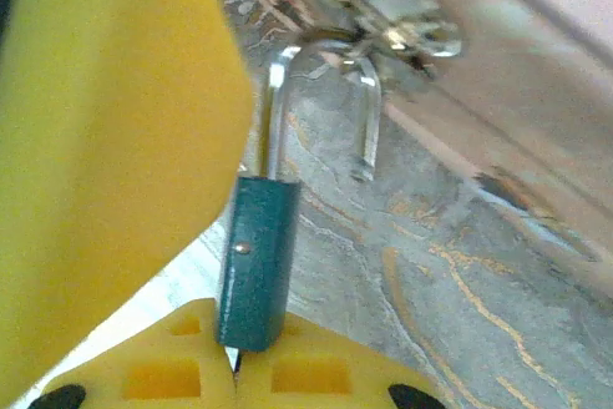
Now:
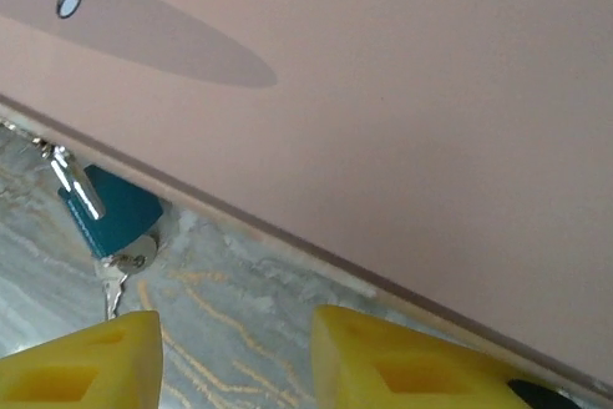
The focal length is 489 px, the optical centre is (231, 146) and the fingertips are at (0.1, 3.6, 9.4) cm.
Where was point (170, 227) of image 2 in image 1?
[445, 189]
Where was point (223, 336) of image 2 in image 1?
[491, 342]
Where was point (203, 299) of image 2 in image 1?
[472, 291]
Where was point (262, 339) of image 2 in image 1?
[544, 359]
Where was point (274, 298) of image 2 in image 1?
[573, 313]
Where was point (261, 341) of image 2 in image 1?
[542, 360]
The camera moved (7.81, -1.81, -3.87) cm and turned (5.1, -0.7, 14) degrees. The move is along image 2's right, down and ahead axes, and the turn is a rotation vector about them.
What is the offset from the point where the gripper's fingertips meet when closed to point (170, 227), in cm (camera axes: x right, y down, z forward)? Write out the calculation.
Match in image 1: (445, 189)
Lens distortion: small
Corrected for the turn = (445, 189) rotated by (-5.1, 0.7, -14) degrees = (463, 178)
Disparity in x = 463 − 170 = 293 px
Pixels from centre = 463 − 231 = 232 px
Depth = (focal length × move right − pixels from centre × move ahead) / disparity = (489 × 7.81 − 232 × (-3.87)) / 293 = (3819.09 − (-897.84)) / 293 = 4716.93 / 293 = 16.1 cm
Right of the camera = (x − centre x) × depth / focal length = (170 − 231) × 16.1 / 489 = -2.0 cm
Down from the camera = (y − centre y) × depth / focal length = (227 − 146) × 16.1 / 489 = 2.7 cm
From the fingertips = (right, down, depth) − fingertips = (-2.0, 2.7, 16.1) − (0.1, 3.6, 9.4) = (-2.1, -0.9, 6.7) cm
Would the fingertips close on that exact spot? no
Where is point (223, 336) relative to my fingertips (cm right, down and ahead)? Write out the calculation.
Match in image 1: (491, 342)
Lens distortion: small
Corrected for the turn = (491, 342) rotated by (-5.1, 0.7, -14) degrees = (555, 322)
Disparity in x = 555 − 223 = 332 px
Pixels from centre = 555 − 231 = 324 px
Depth = (focal length × move right − pixels from centre × move ahead) / disparity = (489 × 7.81 − 324 × (-3.87)) / 332 = (3819.09 − (-1253.88)) / 332 = 5072.97 / 332 = 15.3 cm
Right of the camera = (x − centre x) × depth / focal length = (223 − 231) × 15.3 / 489 = -0.3 cm
Down from the camera = (y − centre y) × depth / focal length = (336 − 146) × 15.3 / 489 = 5.9 cm
From the fingertips = (right, down, depth) − fingertips = (-0.3, 5.9, 15.3) − (0.1, 3.6, 9.4) = (-0.4, 2.3, 5.9) cm
Would the fingertips close on that exact spot? no
